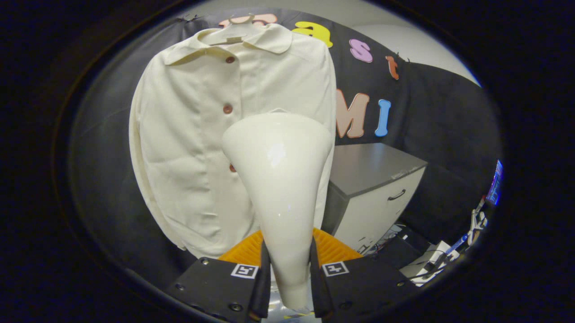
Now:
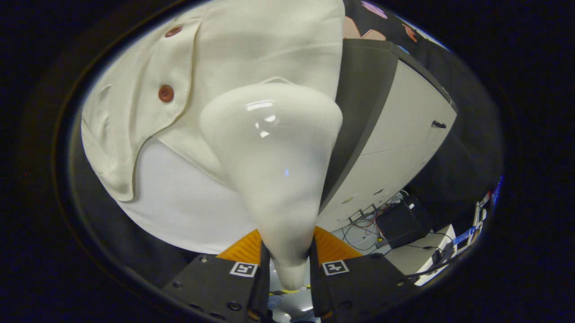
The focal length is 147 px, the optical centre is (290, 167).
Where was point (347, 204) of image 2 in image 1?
hidden
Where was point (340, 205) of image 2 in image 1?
hidden
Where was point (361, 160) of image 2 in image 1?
[340, 232]
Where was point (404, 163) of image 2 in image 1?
[374, 222]
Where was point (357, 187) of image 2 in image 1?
[344, 241]
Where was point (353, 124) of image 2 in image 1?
[333, 221]
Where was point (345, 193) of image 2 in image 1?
hidden
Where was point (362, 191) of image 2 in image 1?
[349, 242]
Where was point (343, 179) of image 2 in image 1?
hidden
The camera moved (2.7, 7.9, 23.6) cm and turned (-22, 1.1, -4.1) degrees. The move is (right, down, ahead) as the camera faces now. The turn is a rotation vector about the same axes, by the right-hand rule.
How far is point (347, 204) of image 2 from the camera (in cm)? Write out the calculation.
In image 1: hidden, so can't triangulate
Depth by eye ≈ 35.6 cm
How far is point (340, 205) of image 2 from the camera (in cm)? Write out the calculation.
In image 1: hidden, so can't triangulate
Depth by eye ≈ 34.0 cm
